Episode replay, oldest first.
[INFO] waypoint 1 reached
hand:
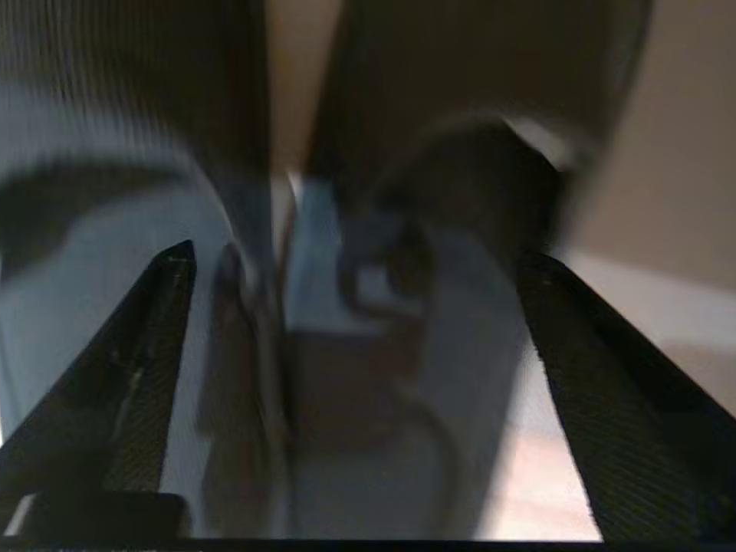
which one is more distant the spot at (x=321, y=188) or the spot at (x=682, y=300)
spot at (x=682, y=300)

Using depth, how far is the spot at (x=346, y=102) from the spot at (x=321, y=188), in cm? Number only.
2.8

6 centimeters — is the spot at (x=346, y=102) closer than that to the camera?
no

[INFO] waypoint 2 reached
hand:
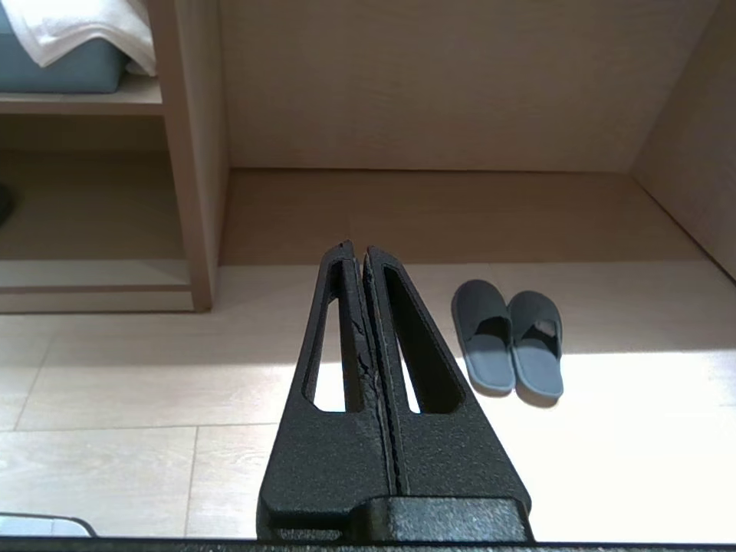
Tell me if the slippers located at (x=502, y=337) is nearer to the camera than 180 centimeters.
yes

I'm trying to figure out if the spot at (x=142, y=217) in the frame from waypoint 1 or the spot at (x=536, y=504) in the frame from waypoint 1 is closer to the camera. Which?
spot at (x=142, y=217) in the frame from waypoint 1

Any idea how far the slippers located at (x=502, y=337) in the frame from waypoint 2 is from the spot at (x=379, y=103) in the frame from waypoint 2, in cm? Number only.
66.9

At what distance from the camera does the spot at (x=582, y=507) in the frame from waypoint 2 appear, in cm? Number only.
77.5

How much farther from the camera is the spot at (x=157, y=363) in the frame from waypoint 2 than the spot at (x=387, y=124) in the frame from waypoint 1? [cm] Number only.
70.5

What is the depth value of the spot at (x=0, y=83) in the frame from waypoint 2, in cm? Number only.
63.3

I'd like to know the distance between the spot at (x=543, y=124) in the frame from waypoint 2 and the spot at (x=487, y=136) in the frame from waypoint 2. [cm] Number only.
15.4

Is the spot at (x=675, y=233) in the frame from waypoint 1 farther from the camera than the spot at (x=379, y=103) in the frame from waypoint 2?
no

